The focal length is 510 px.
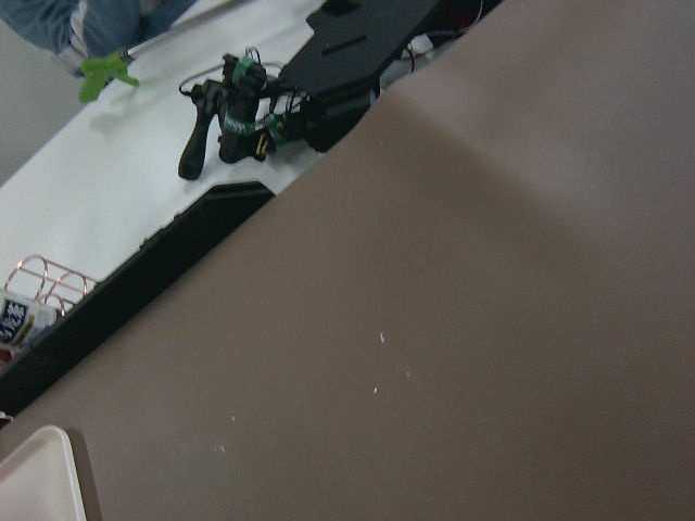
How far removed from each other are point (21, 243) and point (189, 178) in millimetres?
424

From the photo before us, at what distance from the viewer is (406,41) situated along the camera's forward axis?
0.492 metres

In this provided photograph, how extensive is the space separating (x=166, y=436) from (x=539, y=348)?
32.7 centimetres

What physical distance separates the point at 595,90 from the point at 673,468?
0.274m

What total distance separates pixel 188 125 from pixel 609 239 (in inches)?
26.92

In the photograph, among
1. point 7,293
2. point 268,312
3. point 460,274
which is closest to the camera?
point 460,274

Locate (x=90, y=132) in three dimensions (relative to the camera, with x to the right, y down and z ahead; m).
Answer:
(-0.498, -0.253, 0.976)

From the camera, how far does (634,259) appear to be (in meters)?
0.330

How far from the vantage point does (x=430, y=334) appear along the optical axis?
375mm

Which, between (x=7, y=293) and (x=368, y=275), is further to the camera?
(x=7, y=293)

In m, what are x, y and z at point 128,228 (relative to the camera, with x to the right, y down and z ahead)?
(-0.340, -0.054, 0.784)

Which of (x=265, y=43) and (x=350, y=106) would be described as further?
(x=265, y=43)

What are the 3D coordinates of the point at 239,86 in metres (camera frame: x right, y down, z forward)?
(-0.133, -0.218, 0.620)

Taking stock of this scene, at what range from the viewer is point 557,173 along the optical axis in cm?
37.9

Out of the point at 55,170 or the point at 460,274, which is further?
the point at 55,170

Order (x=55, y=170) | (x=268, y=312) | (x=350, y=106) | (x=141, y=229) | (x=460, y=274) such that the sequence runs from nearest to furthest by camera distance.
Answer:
(x=460, y=274) < (x=268, y=312) < (x=350, y=106) < (x=141, y=229) < (x=55, y=170)

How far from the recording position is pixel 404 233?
421mm

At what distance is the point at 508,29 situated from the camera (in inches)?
17.96

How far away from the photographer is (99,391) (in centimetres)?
51.6

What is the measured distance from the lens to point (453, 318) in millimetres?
372

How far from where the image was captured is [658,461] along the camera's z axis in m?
0.282

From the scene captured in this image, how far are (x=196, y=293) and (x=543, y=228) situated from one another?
0.331 metres

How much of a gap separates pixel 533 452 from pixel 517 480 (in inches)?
0.78
